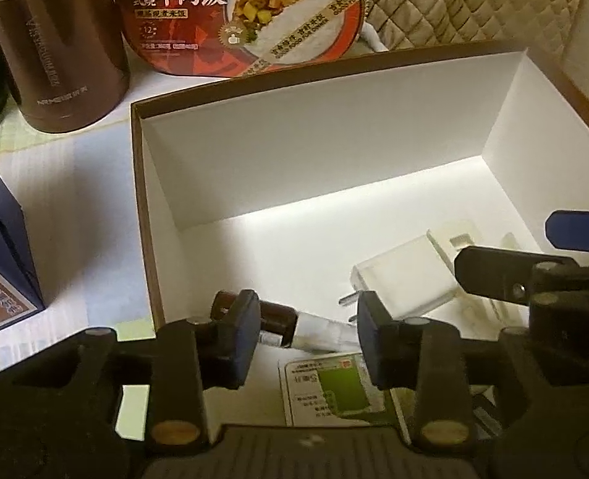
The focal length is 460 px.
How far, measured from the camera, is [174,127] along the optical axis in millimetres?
224

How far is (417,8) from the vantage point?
444mm

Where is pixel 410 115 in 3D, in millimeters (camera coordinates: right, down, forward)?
(72, -77, 275)

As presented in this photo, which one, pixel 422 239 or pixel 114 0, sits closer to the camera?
pixel 422 239

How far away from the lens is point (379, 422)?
204mm

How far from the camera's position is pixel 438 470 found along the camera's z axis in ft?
0.181

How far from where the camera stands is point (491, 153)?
328 mm

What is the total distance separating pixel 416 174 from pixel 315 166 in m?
0.088

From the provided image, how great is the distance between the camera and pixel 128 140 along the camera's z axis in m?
0.347

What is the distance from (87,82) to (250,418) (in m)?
0.279

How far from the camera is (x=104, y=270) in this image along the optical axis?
29.1cm

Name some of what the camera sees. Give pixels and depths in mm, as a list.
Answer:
- counter (76, 191): 322 mm
- green-and-white card (334, 384): 221 mm

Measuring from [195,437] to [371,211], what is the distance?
0.869 ft

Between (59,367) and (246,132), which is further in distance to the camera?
(246,132)

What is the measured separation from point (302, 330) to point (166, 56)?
261 millimetres

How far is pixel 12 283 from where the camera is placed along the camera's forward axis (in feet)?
0.775

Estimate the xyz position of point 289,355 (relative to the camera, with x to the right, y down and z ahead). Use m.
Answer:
(-0.003, 0.068, 0.266)

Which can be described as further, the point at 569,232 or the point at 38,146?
the point at 38,146
